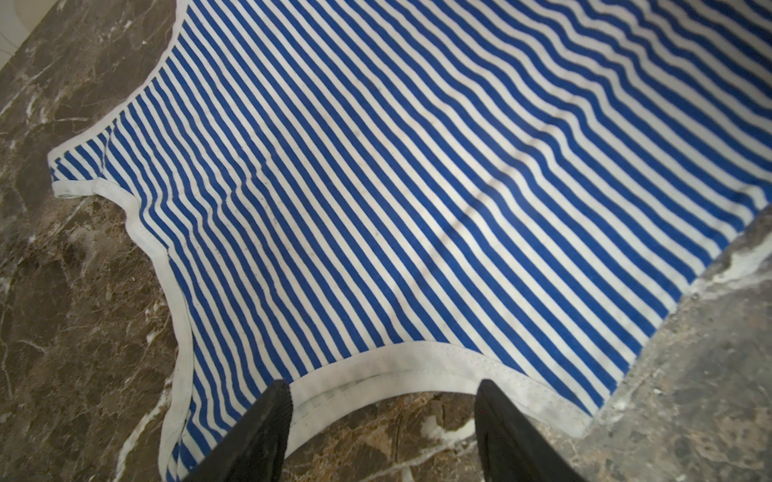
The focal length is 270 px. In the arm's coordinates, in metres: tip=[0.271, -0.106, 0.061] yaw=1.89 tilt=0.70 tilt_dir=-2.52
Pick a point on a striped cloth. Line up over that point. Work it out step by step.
Striped cloth: at (430, 195)
Spot straight below the gripper: (407, 359)
Offset right in the picture ≈ 0.015 m
Offset up in the picture ≈ 0.084 m
Picture right, in the arm's axes = (cos(yaw), sin(yaw)) = (cos(1.89), sin(1.89)) = (-0.314, 0.949)
Picture up, in the arm's axes = (-sin(yaw), cos(yaw)) = (-0.949, -0.314)
Move = offset right * picture right + offset up * picture up = 0.015 * (-0.314, 0.949) + 0.084 * (-0.949, -0.314) = (-0.084, -0.012) m
New position = tip + move = (0.271, -0.106) + (-0.084, -0.012) = (0.187, -0.118) m
Distance to move = sqrt((-0.084)^2 + (-0.012)^2) = 0.085 m
Already lined up (within 0.02 m)? 0.085 >= 0.02, so no
